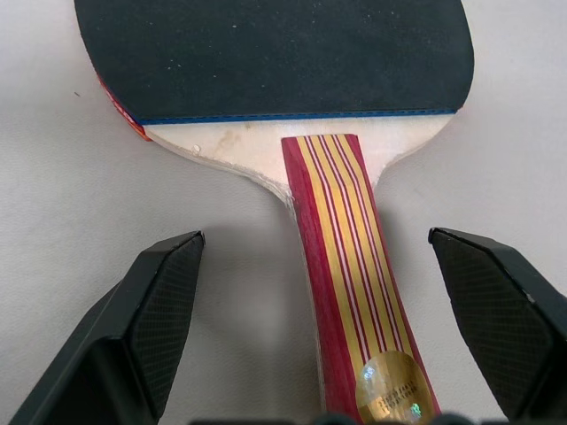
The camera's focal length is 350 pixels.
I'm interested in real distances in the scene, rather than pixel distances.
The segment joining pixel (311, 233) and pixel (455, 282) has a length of 3.9 cm.
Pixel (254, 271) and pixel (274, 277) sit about 0.7 cm from each other.
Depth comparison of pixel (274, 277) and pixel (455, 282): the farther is pixel (274, 277).
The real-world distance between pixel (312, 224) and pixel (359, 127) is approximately 4.7 cm.
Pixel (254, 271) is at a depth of 11.2 cm.
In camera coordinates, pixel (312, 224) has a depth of 9.8 cm.
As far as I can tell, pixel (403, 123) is 12.9 cm from the camera.
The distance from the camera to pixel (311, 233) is 9.8 cm.
